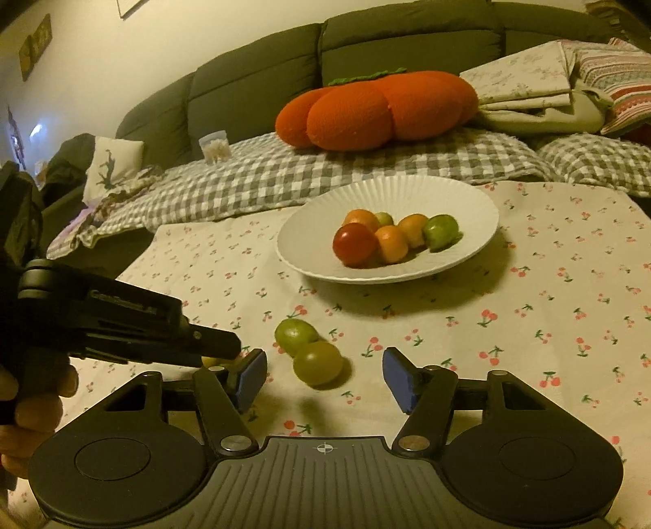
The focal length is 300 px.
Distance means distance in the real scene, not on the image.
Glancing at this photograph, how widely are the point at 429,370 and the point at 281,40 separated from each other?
1158 millimetres

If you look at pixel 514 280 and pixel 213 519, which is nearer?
pixel 213 519

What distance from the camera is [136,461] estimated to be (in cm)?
4.4

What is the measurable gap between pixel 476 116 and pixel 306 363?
552 mm

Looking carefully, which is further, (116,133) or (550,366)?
(116,133)

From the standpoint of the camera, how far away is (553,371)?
0.143 metres

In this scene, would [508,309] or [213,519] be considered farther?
[508,309]

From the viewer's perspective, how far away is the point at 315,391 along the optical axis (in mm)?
187

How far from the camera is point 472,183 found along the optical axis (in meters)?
0.341

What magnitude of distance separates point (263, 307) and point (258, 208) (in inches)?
9.47

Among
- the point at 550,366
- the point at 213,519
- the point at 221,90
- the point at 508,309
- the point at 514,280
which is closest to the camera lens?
the point at 213,519

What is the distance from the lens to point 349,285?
266 mm

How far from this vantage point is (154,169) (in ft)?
3.133

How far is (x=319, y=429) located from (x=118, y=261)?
0.780m

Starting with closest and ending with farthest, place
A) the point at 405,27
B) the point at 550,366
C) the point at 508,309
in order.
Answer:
the point at 550,366
the point at 508,309
the point at 405,27

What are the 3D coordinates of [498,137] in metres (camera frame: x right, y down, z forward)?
(0.291, -0.244, 0.412)

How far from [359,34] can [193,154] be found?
780mm

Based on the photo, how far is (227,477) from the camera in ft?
0.150

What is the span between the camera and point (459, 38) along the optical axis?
59.2cm

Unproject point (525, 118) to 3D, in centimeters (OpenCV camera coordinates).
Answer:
(36.2, -29.7, 40.6)

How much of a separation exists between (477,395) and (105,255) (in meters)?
0.926

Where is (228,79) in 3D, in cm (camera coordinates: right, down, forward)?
(-36.5, -74.9, 90.5)

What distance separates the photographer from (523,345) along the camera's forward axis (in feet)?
0.547
